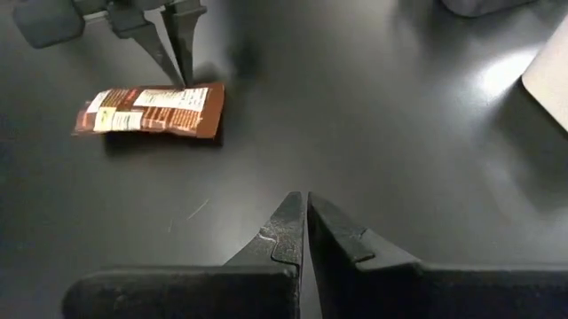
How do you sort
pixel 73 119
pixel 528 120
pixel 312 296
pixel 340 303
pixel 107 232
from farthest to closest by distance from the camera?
1. pixel 73 119
2. pixel 528 120
3. pixel 107 232
4. pixel 312 296
5. pixel 340 303

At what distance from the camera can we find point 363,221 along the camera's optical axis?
22.8 cm

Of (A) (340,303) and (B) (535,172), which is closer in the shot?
(A) (340,303)

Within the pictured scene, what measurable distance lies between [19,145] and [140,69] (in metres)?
0.136

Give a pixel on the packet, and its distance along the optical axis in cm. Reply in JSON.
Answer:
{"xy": [152, 112], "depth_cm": 26.9}

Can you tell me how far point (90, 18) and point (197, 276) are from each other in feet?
0.883

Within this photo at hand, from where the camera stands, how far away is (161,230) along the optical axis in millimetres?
232

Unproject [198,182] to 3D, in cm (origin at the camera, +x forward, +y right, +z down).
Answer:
(25.0, -7.3, 2.1)

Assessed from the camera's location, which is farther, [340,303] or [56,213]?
[56,213]

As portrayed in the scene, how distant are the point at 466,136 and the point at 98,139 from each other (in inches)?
13.49

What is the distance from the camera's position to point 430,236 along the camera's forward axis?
22.0 centimetres

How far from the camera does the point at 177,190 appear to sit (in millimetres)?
248

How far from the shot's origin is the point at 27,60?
33.2 cm

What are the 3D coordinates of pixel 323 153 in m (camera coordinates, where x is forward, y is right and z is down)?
(0.257, 0.036, -0.004)

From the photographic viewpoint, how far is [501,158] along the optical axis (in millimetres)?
247

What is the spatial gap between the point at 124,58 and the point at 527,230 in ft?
1.369

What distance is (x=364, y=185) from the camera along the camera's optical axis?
241 millimetres

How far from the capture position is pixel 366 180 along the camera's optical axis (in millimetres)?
244
